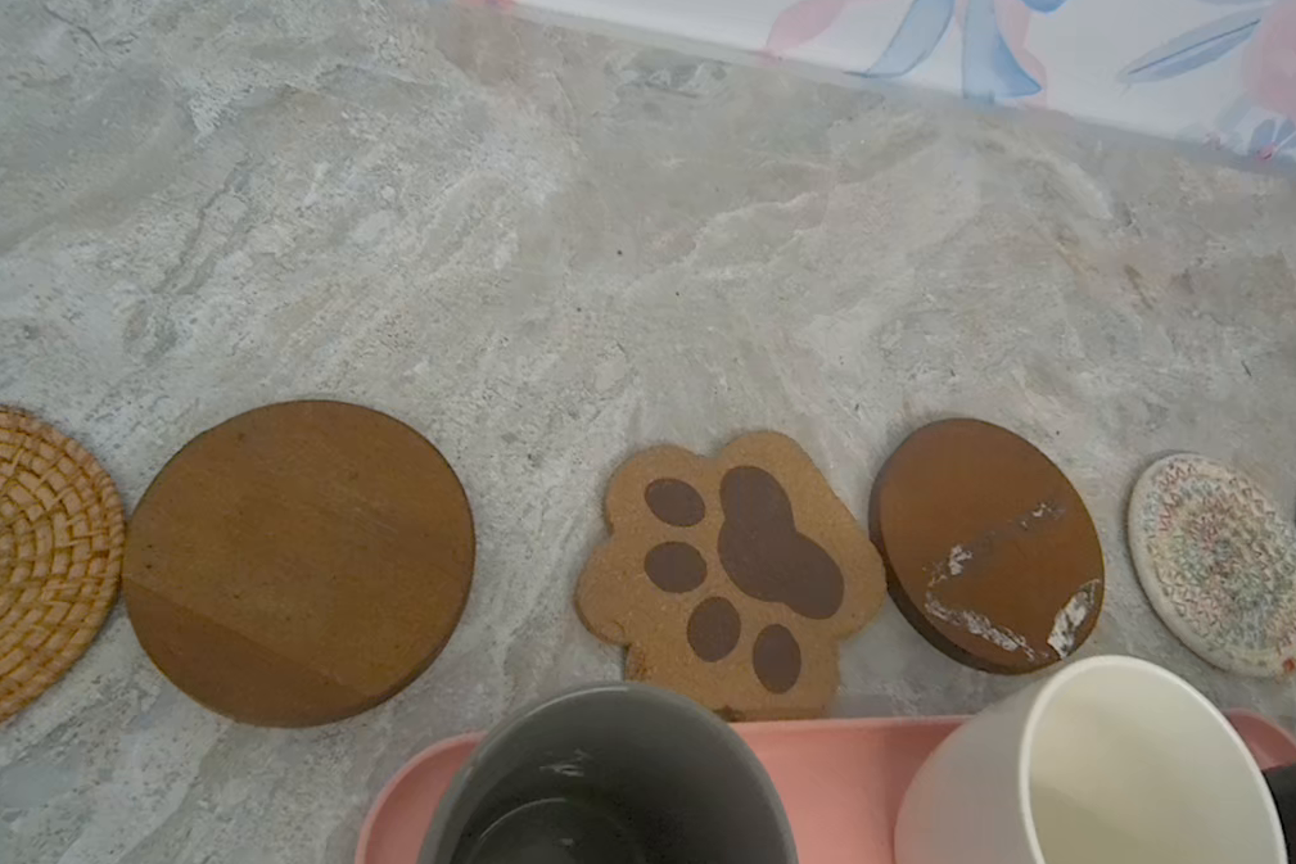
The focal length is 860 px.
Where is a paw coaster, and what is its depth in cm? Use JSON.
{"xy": [731, 579], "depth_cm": 33.1}
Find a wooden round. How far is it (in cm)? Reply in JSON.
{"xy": [303, 542], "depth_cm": 29.1}
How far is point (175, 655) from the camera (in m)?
0.266
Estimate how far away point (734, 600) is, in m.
0.328
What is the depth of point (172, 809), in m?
0.256
